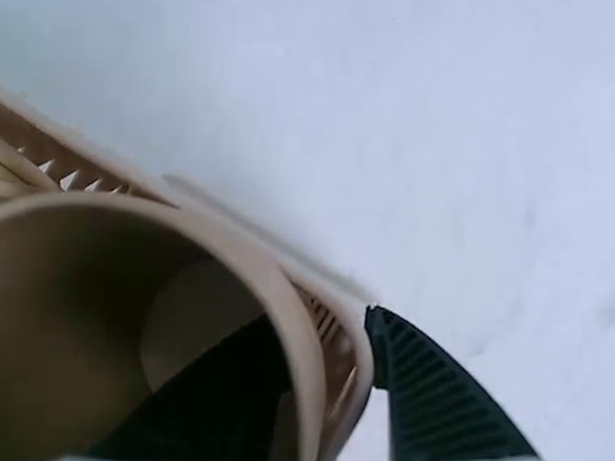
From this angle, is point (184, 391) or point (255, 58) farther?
point (255, 58)

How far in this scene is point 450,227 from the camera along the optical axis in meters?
0.25

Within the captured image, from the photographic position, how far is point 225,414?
94mm

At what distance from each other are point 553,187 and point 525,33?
0.246 ft

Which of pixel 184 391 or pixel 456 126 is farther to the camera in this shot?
pixel 456 126

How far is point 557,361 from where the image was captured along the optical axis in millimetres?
238

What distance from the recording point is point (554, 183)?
0.24 metres

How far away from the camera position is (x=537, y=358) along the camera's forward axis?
9.42 inches

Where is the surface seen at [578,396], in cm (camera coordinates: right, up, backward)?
(12.2, -7.5, -23.5)

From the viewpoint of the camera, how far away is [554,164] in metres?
0.25

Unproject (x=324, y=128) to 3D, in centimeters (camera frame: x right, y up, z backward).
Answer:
(0.8, 5.0, -26.3)

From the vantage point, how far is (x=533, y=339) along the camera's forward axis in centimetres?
24.0

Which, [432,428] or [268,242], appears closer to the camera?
[432,428]

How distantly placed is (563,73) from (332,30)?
0.11 m

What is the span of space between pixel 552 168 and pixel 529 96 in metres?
0.04

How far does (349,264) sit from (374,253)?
0.043ft

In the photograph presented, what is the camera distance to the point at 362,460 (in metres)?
0.24

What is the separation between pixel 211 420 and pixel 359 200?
17.7 centimetres

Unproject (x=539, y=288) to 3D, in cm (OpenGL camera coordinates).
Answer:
(10.7, -2.7, -24.2)

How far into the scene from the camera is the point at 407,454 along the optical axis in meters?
0.08

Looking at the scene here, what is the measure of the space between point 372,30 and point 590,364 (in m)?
0.19
